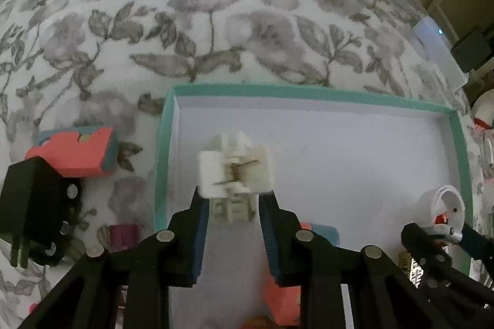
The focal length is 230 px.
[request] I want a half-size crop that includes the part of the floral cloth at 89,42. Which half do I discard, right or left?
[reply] Right.
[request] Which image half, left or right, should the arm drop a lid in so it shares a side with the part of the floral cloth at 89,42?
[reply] Left.
